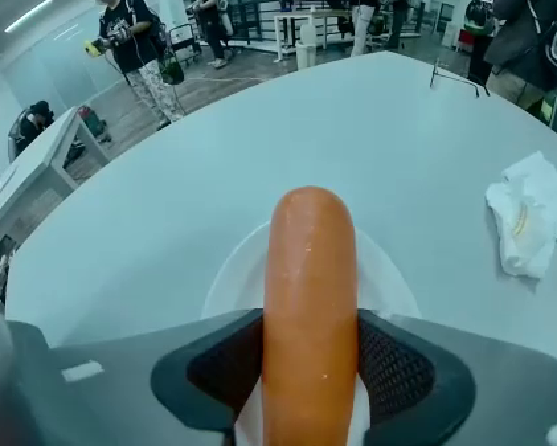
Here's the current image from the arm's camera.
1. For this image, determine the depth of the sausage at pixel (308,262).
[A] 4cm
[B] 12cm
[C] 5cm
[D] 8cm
D
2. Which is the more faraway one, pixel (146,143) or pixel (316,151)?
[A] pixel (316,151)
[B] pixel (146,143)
B
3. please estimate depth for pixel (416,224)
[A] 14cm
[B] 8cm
A
